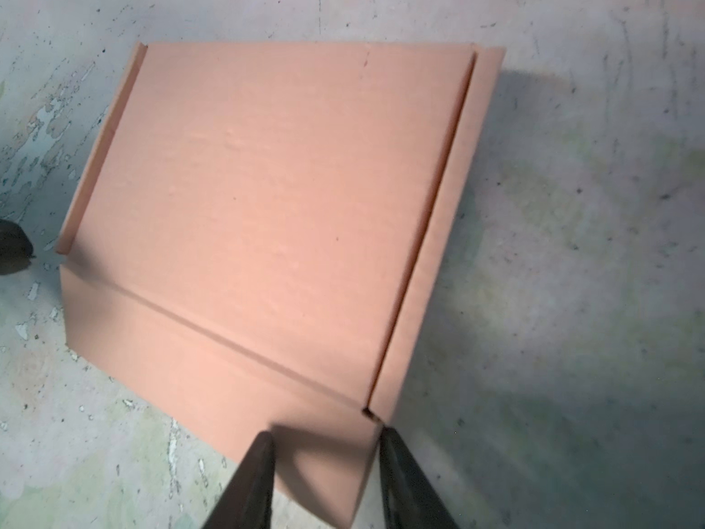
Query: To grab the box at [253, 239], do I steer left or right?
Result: Left.
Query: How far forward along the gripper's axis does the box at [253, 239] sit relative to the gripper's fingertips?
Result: 37 millimetres.
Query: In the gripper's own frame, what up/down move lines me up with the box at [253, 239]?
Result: Up 49 millimetres.
